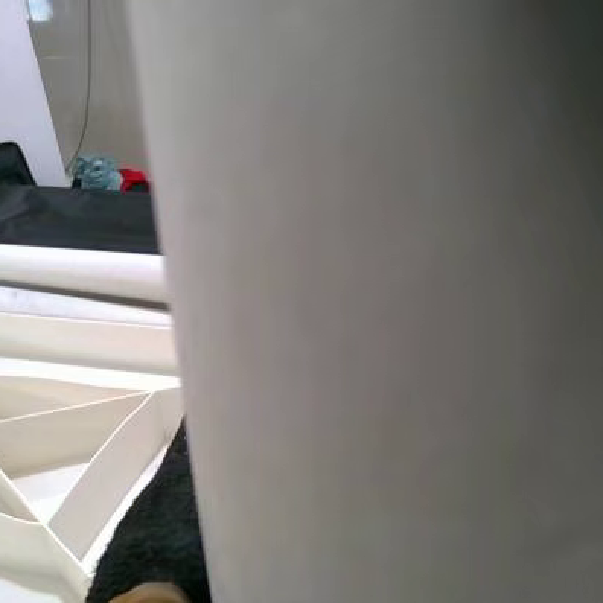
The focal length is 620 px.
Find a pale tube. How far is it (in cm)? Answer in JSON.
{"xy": [119, 274], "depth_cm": 41.1}
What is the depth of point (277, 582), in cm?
6.2
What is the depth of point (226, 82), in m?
0.05
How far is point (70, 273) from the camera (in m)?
0.42
